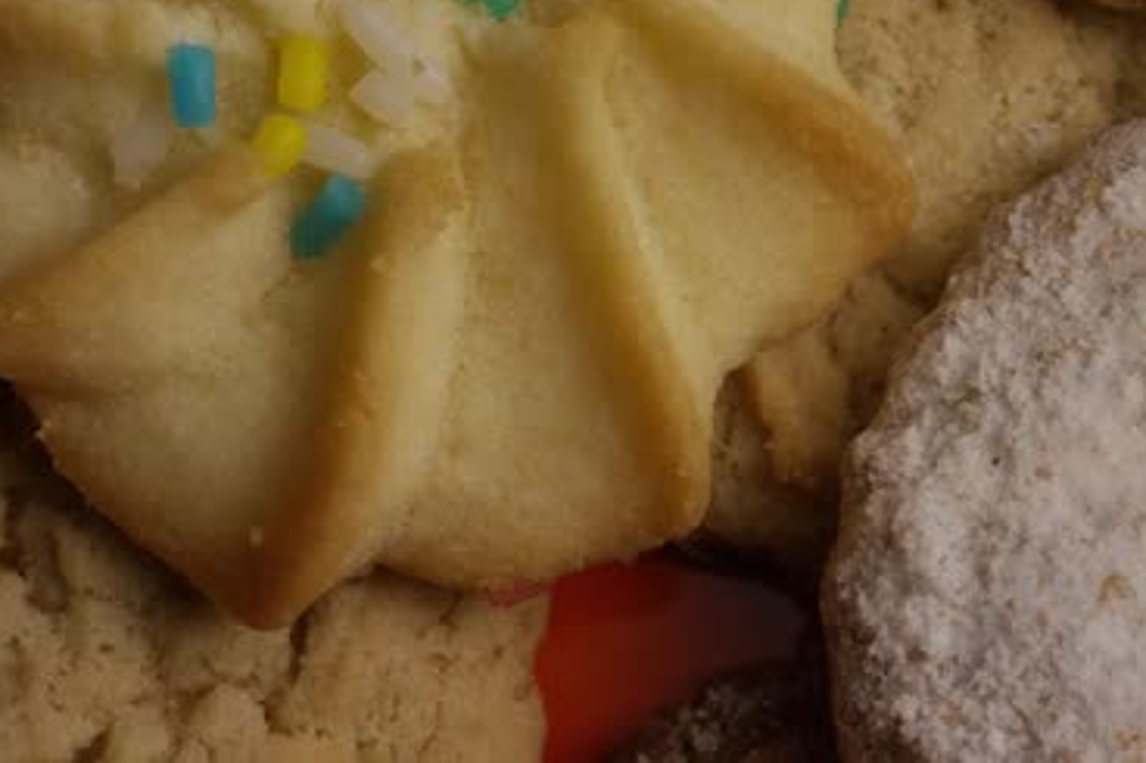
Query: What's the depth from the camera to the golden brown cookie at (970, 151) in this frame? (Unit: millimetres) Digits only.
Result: 186
